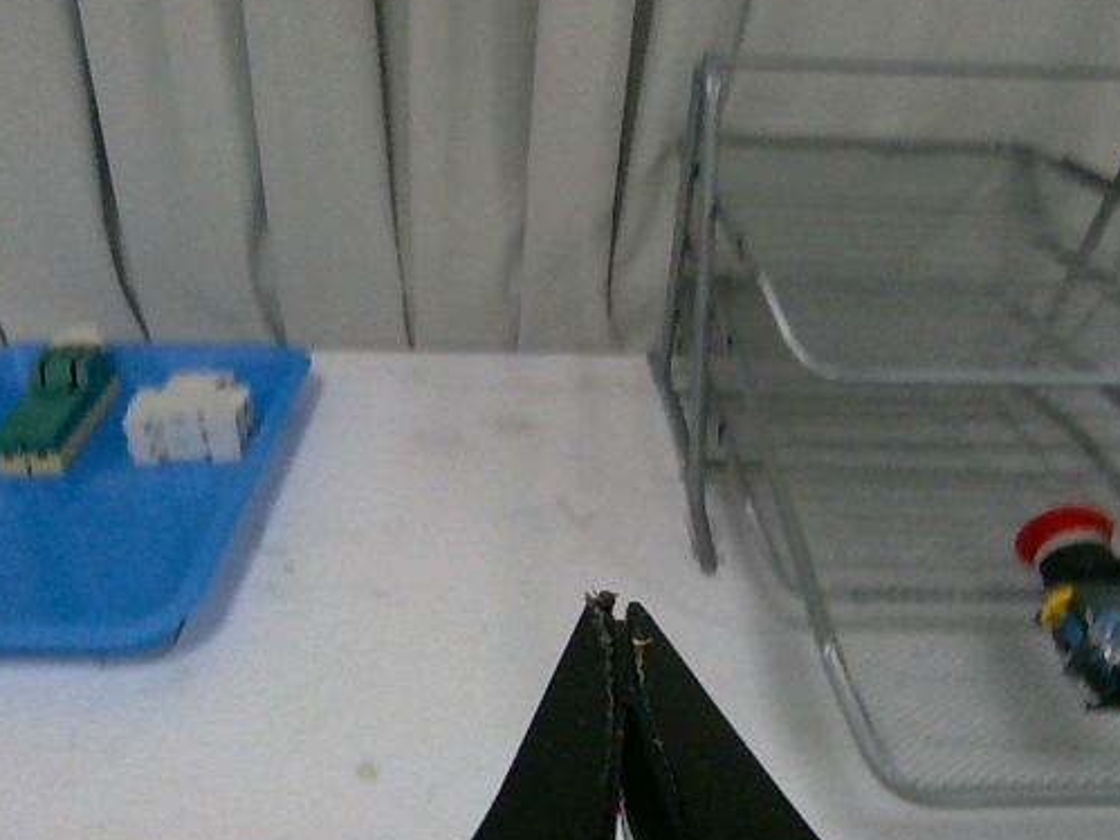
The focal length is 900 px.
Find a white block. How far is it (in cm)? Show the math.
Pixel: (189, 423)
Edges: (124, 419), (254, 415)
Size in pixels = sqrt((254 - 124)**2 + (419 - 415)**2) = 130 px
Real size ~ 8.1 cm
Distance from the camera = focal length * real size / size in pixels = 900 * 8.1 / 130 = 56.1 cm
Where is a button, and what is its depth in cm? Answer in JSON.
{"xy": [1103, 612], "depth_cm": 31.8}
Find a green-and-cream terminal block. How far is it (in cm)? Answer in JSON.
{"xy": [57, 405], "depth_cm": 60.6}
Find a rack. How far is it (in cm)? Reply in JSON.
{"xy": [701, 443], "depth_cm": 51.7}
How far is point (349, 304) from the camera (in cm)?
70.6
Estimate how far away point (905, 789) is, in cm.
30.1
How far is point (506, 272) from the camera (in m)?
0.698
